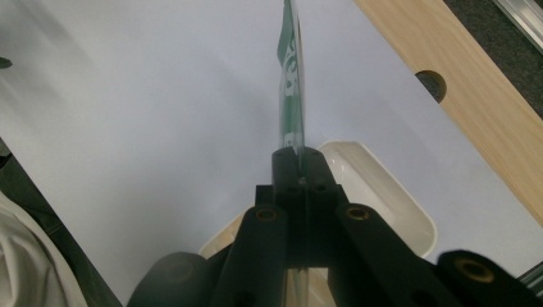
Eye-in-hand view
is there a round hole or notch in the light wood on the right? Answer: yes, there is
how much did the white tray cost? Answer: i can't tell its price from a photo.
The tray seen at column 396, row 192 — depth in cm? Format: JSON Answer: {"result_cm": 32.7}
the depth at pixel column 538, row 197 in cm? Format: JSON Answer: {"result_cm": 34.5}
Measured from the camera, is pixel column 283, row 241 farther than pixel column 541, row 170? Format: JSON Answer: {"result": false}
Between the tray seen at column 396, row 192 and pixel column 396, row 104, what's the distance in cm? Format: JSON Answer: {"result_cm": 10.9}
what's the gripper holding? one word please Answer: packet
